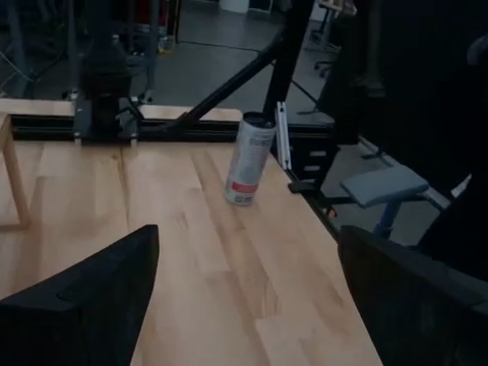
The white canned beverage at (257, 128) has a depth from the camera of 49.4cm.
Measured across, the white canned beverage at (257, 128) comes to 5.1cm.
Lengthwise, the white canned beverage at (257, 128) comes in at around 15.9cm.
